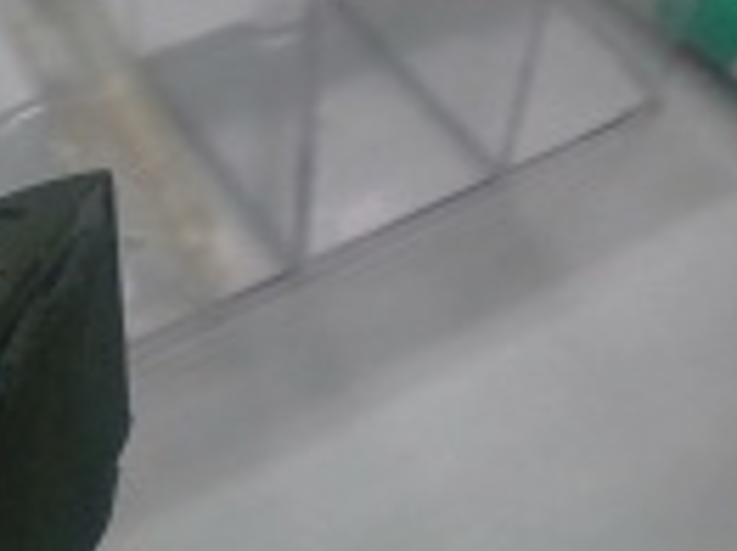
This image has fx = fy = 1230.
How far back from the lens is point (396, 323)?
About 19.7 centimeters from the camera.
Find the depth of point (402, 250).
About 20.6 centimeters from the camera.
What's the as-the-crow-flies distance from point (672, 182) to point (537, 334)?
It comes to 4.5 centimeters.
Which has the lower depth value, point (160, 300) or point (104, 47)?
It's point (104, 47).
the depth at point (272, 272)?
I'd estimate 19.5 centimeters.
